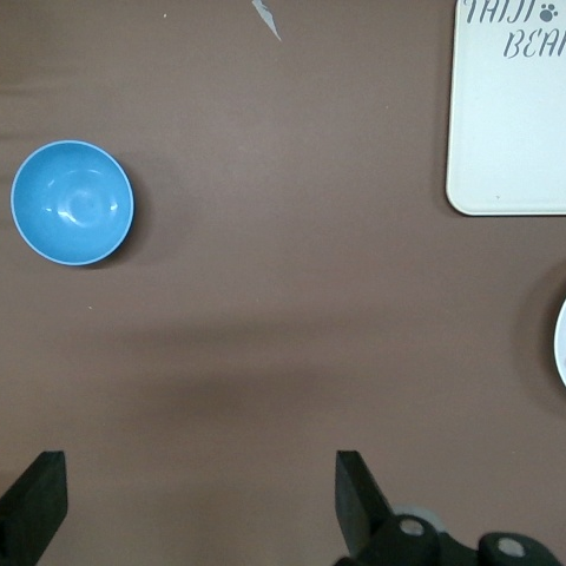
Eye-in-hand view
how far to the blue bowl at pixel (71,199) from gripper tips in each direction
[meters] 0.176m left, 0.132m up, 0.378m forward.
